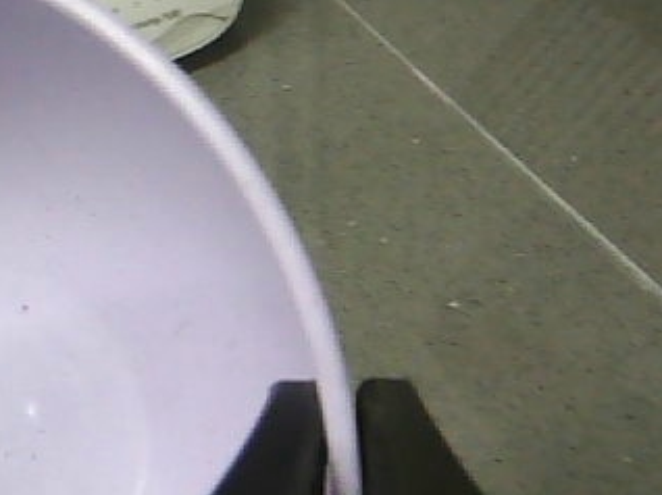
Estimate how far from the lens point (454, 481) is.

It's roughly 94 mm from the lens.

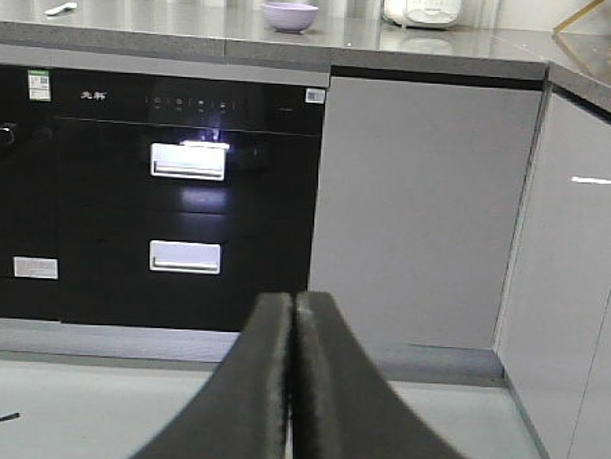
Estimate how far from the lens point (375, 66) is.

It's roughly 1397 mm from the lens.

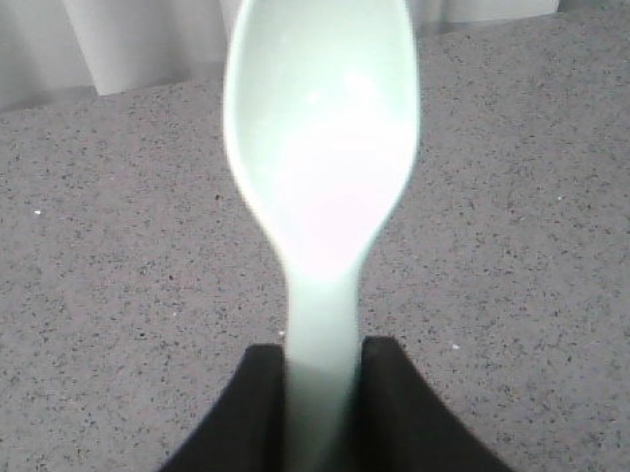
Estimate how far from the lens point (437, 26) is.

It's roughly 633 mm from the lens.

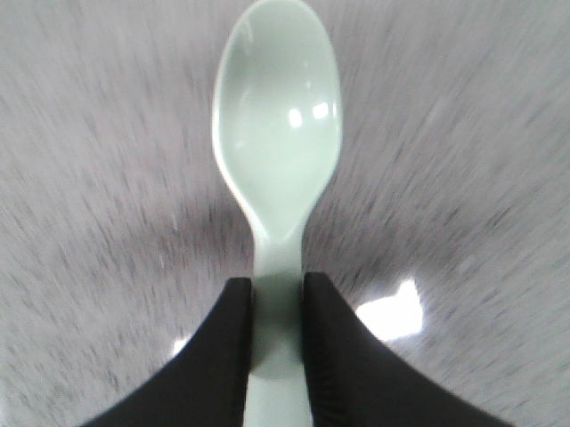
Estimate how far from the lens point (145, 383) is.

It's roughly 70 mm from the lens.

